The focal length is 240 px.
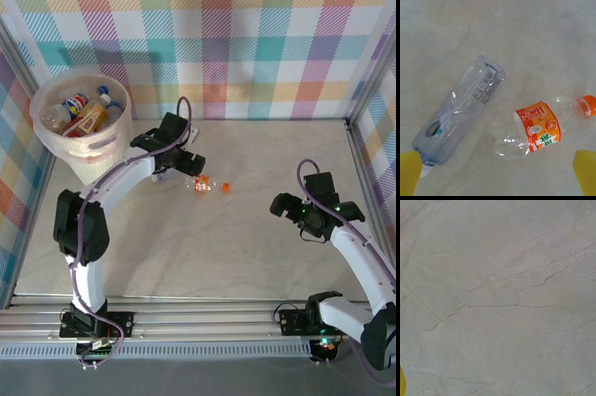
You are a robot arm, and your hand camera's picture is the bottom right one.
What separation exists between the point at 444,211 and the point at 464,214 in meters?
0.026

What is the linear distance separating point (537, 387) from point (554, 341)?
4.9 cm

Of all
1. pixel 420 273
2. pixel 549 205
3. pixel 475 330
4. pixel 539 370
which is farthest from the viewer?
pixel 420 273

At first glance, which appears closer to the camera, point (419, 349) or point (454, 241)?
point (454, 241)

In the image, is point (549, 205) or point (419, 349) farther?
point (419, 349)

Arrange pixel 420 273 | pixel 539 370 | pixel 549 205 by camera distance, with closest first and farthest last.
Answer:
pixel 549 205
pixel 539 370
pixel 420 273

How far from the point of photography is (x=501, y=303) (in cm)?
23.8

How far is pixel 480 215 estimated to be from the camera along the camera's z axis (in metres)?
0.239

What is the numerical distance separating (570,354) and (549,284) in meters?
0.065

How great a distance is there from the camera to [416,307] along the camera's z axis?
0.286m

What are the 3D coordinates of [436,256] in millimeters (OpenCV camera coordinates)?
(-67, -46, 267)

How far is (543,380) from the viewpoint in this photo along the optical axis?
0.745 feet

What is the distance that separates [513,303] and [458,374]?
10.3 centimetres

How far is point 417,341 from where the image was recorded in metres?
0.291

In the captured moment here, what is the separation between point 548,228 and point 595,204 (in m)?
0.044

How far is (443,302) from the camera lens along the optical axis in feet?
0.882

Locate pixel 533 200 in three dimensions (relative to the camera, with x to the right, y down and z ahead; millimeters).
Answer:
(32, -90, 214)

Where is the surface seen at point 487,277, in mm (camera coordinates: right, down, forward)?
(-10, -21, 242)

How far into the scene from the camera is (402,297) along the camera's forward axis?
0.294m

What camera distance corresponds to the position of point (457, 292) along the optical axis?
0.852ft

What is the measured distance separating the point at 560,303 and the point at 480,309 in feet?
0.273

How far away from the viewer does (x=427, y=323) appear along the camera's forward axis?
281 millimetres
